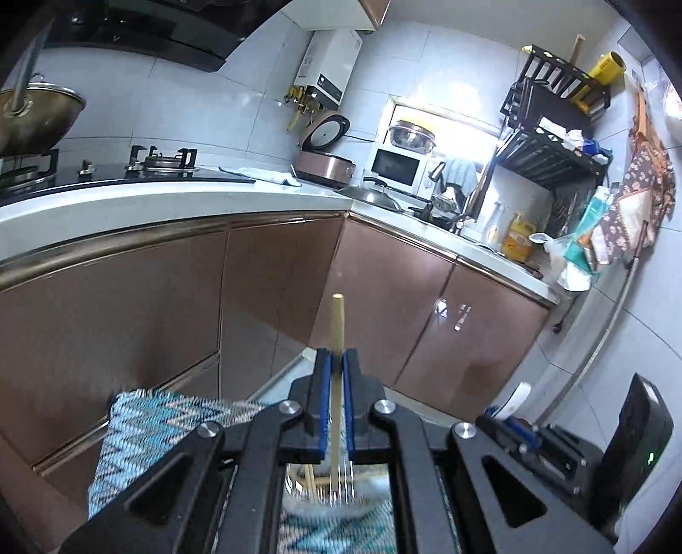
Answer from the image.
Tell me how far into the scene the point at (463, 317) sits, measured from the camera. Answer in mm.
Approximately 915 mm.
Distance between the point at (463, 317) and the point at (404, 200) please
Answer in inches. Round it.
Around 30 in, point to point.
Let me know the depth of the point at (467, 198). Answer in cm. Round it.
113 cm.
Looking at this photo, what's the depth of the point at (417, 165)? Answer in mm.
The point at (417, 165) sits about 1287 mm away.
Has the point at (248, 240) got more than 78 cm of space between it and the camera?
no
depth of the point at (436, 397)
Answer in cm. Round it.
Around 105 cm.
